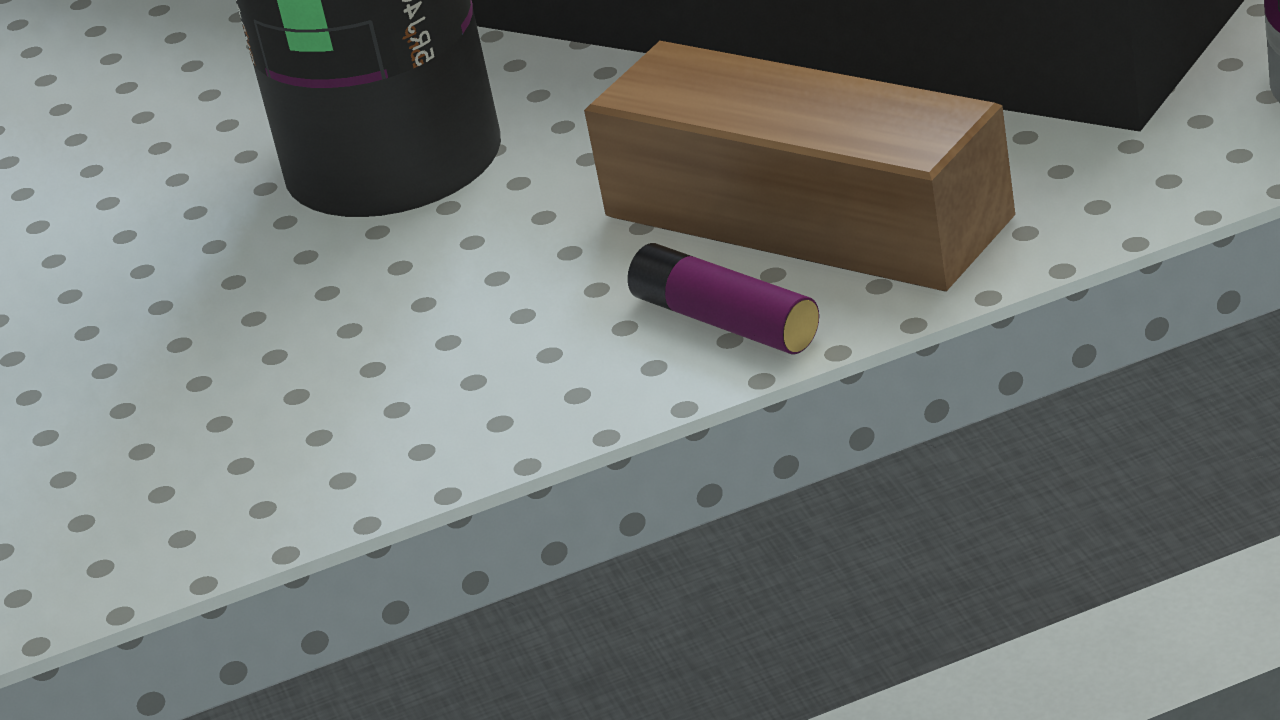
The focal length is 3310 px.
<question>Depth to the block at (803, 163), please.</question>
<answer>Looks like 80.0 centimetres.</answer>
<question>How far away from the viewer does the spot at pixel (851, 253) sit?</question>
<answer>80.9 centimetres from the camera.</answer>
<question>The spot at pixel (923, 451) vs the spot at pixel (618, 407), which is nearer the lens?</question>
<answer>The spot at pixel (618, 407) is closest.</answer>
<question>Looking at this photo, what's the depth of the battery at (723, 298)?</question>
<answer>Around 79.2 centimetres.</answer>
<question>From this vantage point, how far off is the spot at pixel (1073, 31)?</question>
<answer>Maybe 83.7 centimetres.</answer>
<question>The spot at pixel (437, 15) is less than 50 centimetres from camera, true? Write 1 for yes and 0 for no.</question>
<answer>0</answer>
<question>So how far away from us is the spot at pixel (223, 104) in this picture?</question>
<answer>It's about 93.5 centimetres away.</answer>
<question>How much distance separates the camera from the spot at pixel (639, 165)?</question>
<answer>Its depth is about 83.3 centimetres.</answer>
